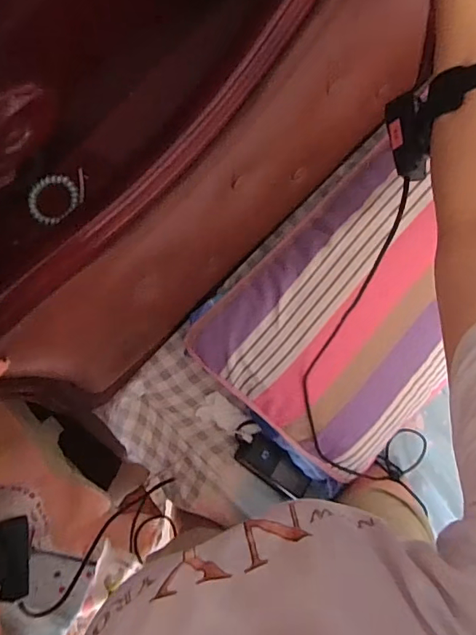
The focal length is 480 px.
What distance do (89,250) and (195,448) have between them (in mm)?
429

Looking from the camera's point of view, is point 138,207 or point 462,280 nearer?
point 462,280

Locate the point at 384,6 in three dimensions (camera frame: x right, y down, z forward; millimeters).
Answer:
(159, -338, 521)

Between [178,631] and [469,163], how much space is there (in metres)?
0.352

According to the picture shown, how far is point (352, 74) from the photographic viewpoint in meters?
0.568

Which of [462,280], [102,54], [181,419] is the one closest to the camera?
[462,280]

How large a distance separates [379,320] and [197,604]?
47.7 cm

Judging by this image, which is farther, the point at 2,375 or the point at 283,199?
the point at 283,199

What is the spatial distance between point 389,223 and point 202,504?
535mm

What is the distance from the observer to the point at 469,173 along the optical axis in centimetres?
32.6

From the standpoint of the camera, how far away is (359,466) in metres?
0.754

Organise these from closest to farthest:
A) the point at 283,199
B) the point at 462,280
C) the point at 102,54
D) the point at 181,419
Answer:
1. the point at 462,280
2. the point at 102,54
3. the point at 283,199
4. the point at 181,419

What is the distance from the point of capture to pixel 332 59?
0.533 metres

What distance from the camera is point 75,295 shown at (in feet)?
1.692

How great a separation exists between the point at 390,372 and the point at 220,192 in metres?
0.368

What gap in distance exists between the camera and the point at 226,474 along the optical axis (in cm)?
79.8

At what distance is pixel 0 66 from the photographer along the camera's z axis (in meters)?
0.432

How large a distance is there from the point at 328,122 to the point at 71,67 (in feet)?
1.013

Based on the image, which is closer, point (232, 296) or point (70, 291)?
point (70, 291)

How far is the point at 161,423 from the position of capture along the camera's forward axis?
79.2cm

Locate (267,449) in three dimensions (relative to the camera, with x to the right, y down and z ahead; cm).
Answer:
(5.0, 22.0, 79.8)

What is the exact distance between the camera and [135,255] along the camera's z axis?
1.728 feet

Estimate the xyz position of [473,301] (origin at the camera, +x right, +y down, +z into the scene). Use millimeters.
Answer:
(152, -10, 309)
